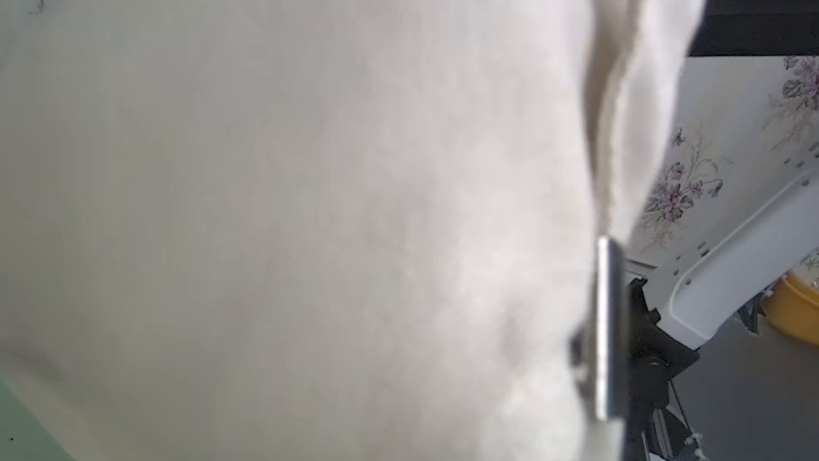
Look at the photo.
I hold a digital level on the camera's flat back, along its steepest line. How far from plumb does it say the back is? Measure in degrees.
About 34 degrees

